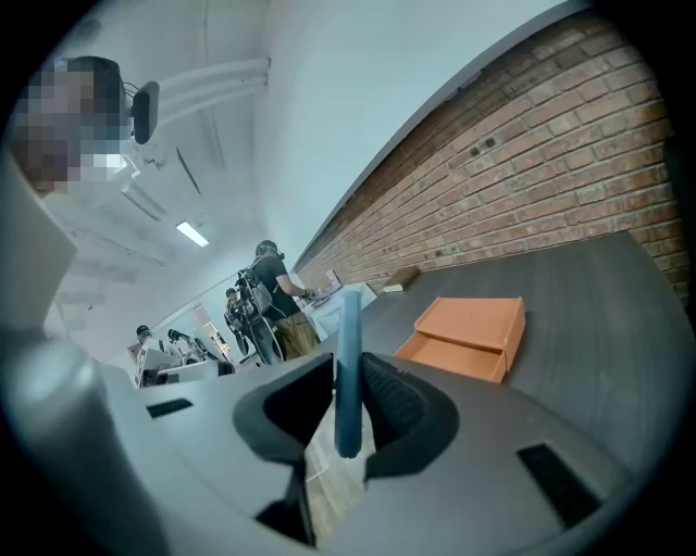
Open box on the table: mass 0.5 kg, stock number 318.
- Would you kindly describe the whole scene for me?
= This is a fisheye view from a gripper with black fingers, which has a slim blue object between them above a dark table with an open orange box on it. A brick wall runs along the right side, below a pale upper wall. In the background, a person in a dark top stands at another work surface, and more equipment can be seen in a bright room with ceiling lights.
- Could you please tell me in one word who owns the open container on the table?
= Unknown
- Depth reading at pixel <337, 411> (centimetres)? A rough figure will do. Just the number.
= 9
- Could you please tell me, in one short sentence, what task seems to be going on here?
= The gripper seems to be handling a slim item at a dark table, perhaps to put it somewhere.
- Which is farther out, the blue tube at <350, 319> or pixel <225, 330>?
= pixel <225, 330>
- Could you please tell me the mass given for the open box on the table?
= The mass given for the open box is 0.5 kg.
